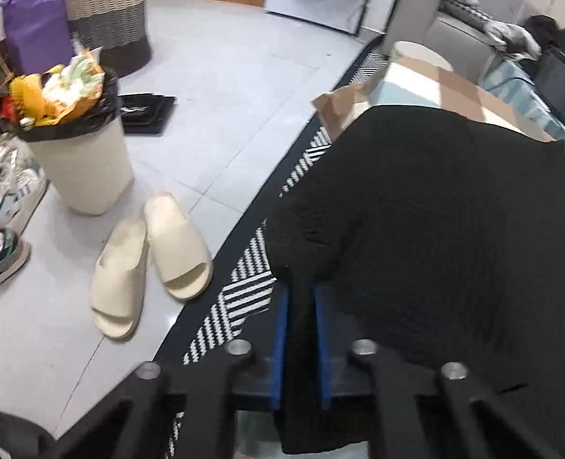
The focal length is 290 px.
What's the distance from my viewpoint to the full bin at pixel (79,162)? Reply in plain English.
Looks like 0.572m.
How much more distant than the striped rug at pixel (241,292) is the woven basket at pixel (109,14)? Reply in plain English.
0.162m.
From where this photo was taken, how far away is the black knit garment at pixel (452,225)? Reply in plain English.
I'd estimate 0.174m.
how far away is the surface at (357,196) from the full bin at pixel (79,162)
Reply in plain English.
Just about 0.680m.
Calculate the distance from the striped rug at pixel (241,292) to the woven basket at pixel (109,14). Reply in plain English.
1.262m
